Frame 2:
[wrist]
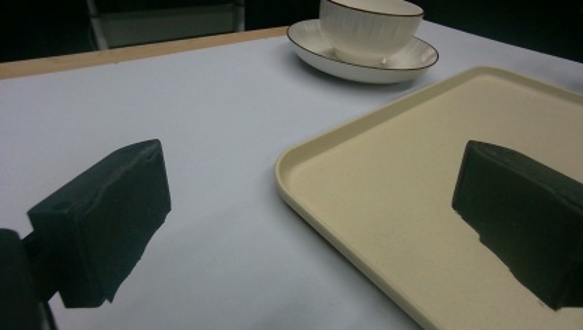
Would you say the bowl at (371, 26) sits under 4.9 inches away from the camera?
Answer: No
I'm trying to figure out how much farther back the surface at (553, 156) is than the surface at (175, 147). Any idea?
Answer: Around 1.7 inches deeper.
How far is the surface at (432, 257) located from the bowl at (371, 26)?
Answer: Looks like 9.3 inches.
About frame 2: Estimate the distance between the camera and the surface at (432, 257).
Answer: It's roughly 6.2 inches from the lens.
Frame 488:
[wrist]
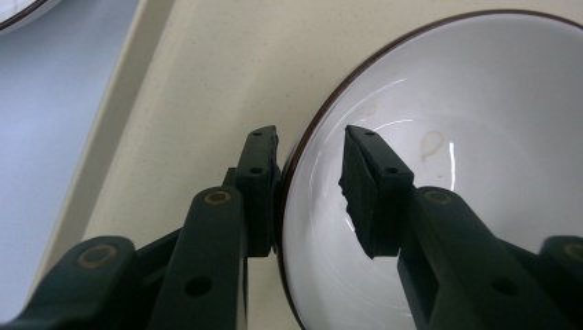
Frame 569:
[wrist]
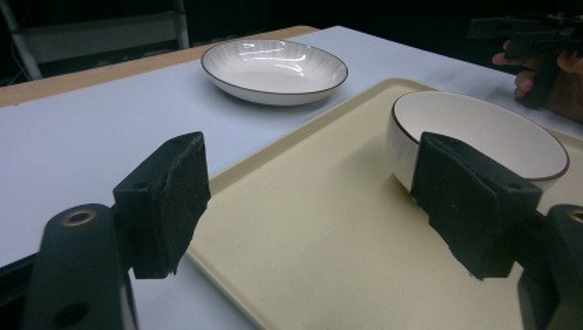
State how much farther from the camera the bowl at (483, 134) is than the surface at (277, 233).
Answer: Roughly 1.8 inches farther from the camera.
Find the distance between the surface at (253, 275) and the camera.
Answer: The surface at (253, 275) sits about 6.9 inches away.
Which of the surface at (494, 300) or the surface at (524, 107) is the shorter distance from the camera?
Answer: It's the surface at (494, 300).
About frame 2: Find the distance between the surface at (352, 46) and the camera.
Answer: Approximately 12.6 inches.
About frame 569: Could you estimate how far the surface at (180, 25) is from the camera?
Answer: Estimated at 65.7 inches.
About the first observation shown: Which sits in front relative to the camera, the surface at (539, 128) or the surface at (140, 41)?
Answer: The surface at (539, 128) is in front.
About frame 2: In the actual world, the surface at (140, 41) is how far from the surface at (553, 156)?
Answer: They're about 68.5 inches apart.
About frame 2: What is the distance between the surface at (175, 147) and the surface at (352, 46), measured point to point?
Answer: Just about 8.6 inches.
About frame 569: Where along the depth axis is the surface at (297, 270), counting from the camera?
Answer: 7.1 inches or so.
